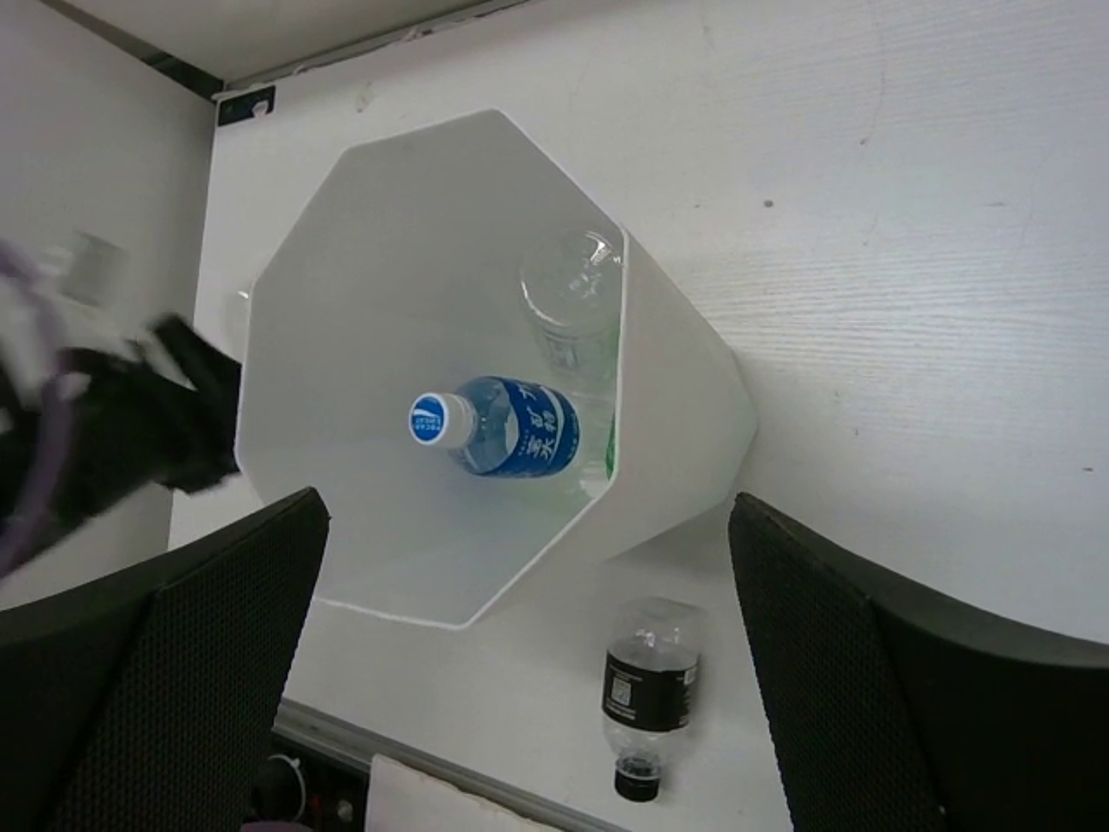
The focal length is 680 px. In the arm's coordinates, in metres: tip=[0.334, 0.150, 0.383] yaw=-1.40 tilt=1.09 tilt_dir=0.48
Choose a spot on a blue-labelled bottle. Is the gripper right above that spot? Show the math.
Blue-labelled bottle: at (512, 429)
Going straight down, the gripper lands at: (820, 508)
Gap right in the image ≈ -0.143 m
Gap up in the image ≈ 0.046 m
Image right, in the arm's axes = (cos(yaw), sin(yaw)) = (cos(-1.40), sin(-1.40)) = (0.170, -0.985)
Image up, in the arm's axes = (-sin(yaw), cos(yaw)) = (0.985, 0.170)
Move = gap right · image right + gap up · image up = -0.143 · (0.170, -0.985) + 0.046 · (0.985, 0.170) = (0.021, 0.149) m
New position = tip + move = (0.334, 0.150) + (0.021, 0.149) = (0.355, 0.299) m
Distance to move = √(0.021² + 0.149²) = 0.150 m
Lined up (within 0.02 m)? 0.150 ≥ 0.02, so no
